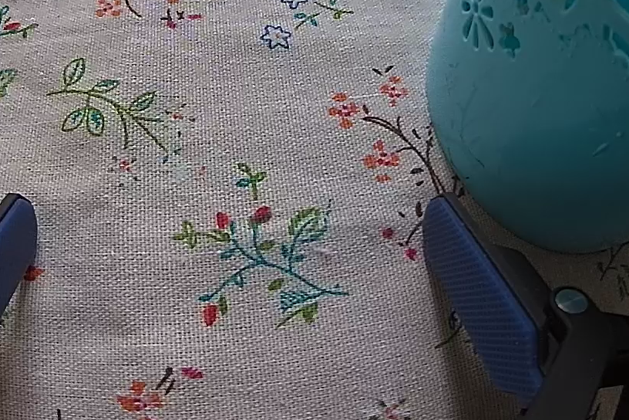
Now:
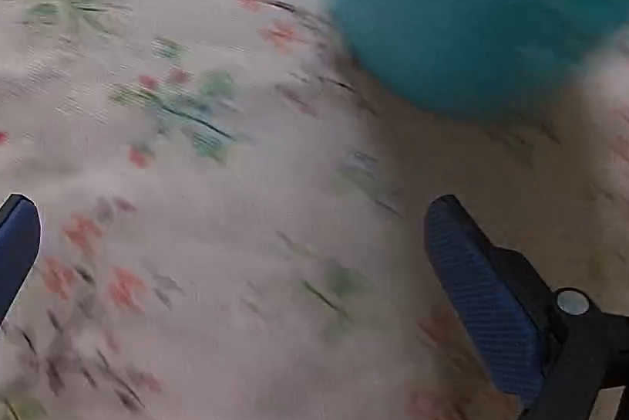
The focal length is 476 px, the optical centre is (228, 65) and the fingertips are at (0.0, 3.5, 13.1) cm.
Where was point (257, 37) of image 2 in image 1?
[351, 162]
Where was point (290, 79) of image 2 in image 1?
[384, 213]
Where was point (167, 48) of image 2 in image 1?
[243, 174]
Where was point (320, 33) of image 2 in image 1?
[418, 155]
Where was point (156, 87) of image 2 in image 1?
[229, 225]
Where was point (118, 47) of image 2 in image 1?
[183, 171]
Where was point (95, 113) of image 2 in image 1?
[152, 255]
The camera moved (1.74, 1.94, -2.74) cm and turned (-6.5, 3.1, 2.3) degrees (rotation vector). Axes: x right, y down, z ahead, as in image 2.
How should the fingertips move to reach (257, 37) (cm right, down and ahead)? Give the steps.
Match in image 1: (351, 162)
Lens distortion: small
Corrected for the turn = (351, 162) rotated by (6.5, -3.1, -2.3) degrees = (325, 102)
Shift in x = 325 - 257 = 68 px
Pixels from centre = 325 - 228 = 97 px
Depth = (focal length × move right - pixels from centre × move ahead) / shift = (476 × 1.74 - 97 × (-2.74)) / 68 = (828.24 - (-265.78)) / 68 = 1094.02 / 68 = 16.1 cm
Right of the camera = (x - centre x) × depth / focal length = (257 - 228) × 16.1 / 476 = 1.0 cm
Down from the camera = (y - centre y) × depth / focal length = (37 - 65) × 16.1 / 476 = -0.9 cm
From the fingertips = (right, down, depth) - fingertips = (1.0, -0.9, 16.1) - (0.0, 3.5, 13.1) = (1.0, -4.4, 3.0) cm
Between the fingers? no
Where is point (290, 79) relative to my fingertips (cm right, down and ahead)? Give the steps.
Match in image 1: (384, 213)
Lens distortion: too large to triangulate
Depth ≈ 14.4 cm
Right of the camera = (x - centre x) × depth / focal length = (290 - 228) × 14.4 / 476 = 1.9 cm
Down from the camera = (y - centre y) × depth / focal length = (79 - 65) × 14.4 / 476 = 0.4 cm
From the fingertips = (right, down, depth) - fingertips = (1.9, 0.4, 14.4) - (0.0, 3.5, 13.1) = (1.9, -3.1, 1.3) cm
Between the fingers? no
